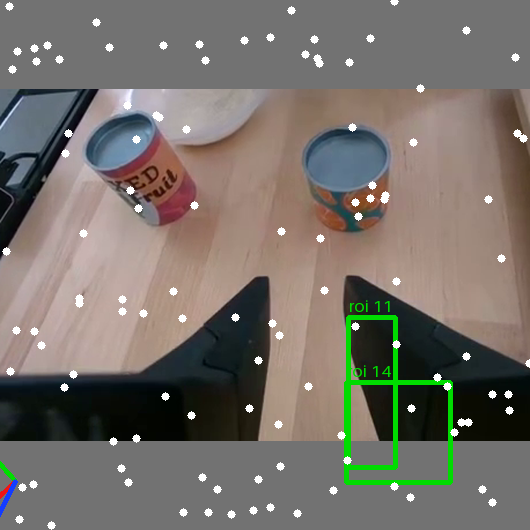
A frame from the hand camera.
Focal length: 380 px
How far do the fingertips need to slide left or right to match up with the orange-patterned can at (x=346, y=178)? Right by 0.040 m
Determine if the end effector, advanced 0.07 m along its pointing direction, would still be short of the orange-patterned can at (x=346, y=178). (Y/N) Y
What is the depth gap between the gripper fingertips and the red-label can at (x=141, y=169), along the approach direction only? 0.199 m
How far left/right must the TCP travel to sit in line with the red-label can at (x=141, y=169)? Left by 0.117 m
